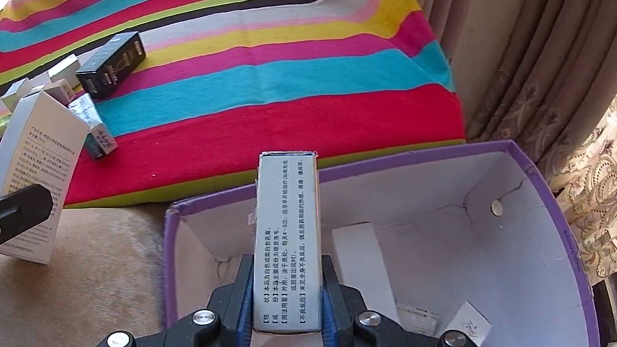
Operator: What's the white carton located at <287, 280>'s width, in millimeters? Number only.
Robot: 23
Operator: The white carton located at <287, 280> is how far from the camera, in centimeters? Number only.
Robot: 9.7
